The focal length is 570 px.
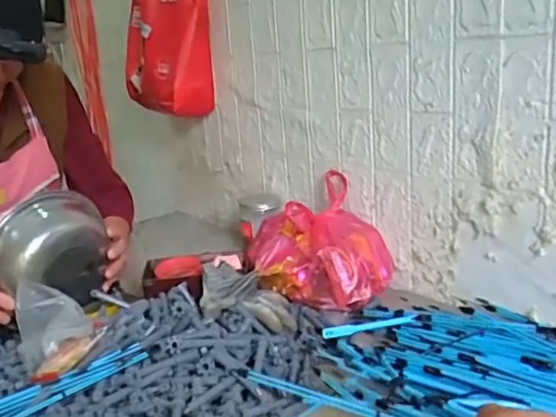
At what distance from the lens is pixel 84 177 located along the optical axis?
1170 mm

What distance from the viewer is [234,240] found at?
4.318 ft

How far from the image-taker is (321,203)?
107.7 centimetres

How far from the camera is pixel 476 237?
0.829 meters

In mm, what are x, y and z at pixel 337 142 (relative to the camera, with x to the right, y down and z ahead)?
(105, -116, 1010)

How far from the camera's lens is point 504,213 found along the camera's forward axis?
0.785 meters

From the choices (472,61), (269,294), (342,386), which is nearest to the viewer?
(342,386)

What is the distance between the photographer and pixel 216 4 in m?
1.181

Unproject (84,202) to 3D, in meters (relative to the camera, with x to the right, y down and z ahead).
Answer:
(-0.318, -0.011, 0.943)

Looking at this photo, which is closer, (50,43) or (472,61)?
(472,61)

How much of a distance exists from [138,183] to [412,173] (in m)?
1.058

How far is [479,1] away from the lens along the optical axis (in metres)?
0.743

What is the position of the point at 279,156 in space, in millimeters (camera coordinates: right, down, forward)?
(4, -104, 1142)

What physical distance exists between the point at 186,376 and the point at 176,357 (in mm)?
31

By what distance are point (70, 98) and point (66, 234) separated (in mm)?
401

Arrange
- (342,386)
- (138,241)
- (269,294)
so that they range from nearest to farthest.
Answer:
1. (342,386)
2. (269,294)
3. (138,241)

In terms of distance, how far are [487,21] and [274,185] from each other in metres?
0.554

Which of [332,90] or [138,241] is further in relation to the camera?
[138,241]

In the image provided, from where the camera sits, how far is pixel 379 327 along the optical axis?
78.9 cm

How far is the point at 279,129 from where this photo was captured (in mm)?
1122

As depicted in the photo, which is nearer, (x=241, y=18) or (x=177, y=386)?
(x=177, y=386)

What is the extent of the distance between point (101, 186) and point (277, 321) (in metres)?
0.572

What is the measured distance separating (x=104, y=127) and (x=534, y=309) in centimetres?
136.8
